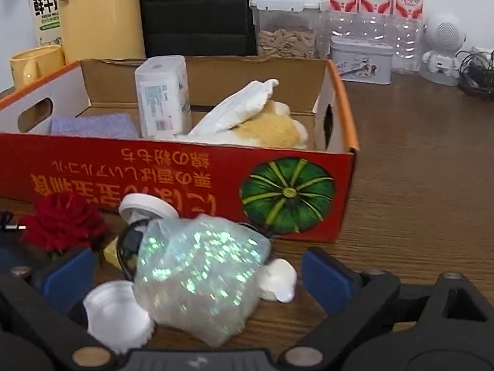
Operator: is the cardboard box near (291, 192) farther from the camera than the white lid near (340, 43) or closer? one word please
Answer in JSON.
Robot: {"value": "closer"}
Operator: Considering only the vertical axis of the image, is the cardboard box near (291, 192) down or up from the white lid near (340, 43)? Answer in JSON.
Robot: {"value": "down"}
Operator: To get to the cardboard box near (291, 192), must the iridescent plastic bag near (197, 267) move right or left in the picture? Answer in JSON.
Robot: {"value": "right"}
Operator: In camera depth, does carrying the white lid near (340, 43) to the iridescent plastic bag near (197, 267) take it farther from the lens or closer to the lens? Answer in JSON.
Robot: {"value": "closer"}
Operator: Pick the iridescent plastic bag near (197, 267) as your reference: is the white lid near (340, 43) to the left or to the right in the frame? Answer in JSON.
Robot: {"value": "right"}
Operator: With the gripper camera view in mind, would the iridescent plastic bag near (197, 267) be narrower than 5 in? Answer in JSON.
Robot: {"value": true}
Operator: Compared to the iridescent plastic bag near (197, 267), is the white lid near (340, 43) down or up on screen? Answer in JSON.
Robot: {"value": "up"}
